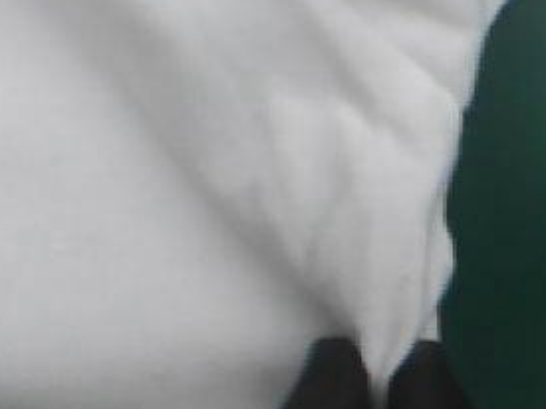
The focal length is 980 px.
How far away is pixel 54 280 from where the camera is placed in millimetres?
156

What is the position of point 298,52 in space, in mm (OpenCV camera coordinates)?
(4, -22, 144)

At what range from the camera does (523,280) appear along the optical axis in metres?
0.17

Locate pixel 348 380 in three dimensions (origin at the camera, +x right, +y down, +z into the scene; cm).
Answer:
(0.8, 1.9, 10.5)

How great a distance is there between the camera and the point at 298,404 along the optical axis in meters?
0.10

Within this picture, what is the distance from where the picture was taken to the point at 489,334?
169 mm

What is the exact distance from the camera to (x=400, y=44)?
142 mm

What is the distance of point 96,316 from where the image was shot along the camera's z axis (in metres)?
0.15

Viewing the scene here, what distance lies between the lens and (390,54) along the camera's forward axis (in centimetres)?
14.1

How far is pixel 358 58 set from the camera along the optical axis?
5.58 inches

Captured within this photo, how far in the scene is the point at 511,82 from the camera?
0.16 meters
